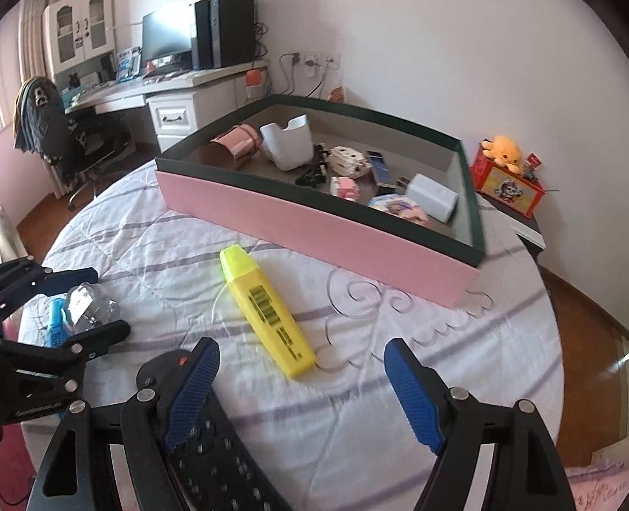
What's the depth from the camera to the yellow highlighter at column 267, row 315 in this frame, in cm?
around 15.6 cm
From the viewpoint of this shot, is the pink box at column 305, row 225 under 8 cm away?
no
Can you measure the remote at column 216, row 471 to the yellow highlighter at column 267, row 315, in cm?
around 9.8 cm
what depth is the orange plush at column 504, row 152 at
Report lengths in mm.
around 799 mm
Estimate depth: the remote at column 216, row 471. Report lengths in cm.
around 9.0 cm
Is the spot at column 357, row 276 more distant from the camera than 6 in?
yes
